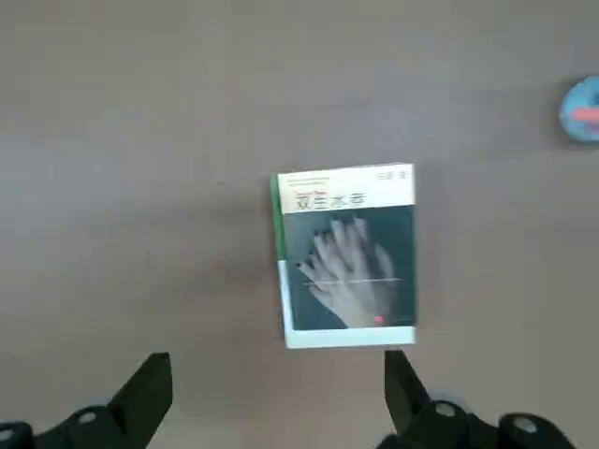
Horizontal alignment with the book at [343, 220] requires moving which way, left or right?

Right.

What distance is the book from the camera at?

46.0 cm.

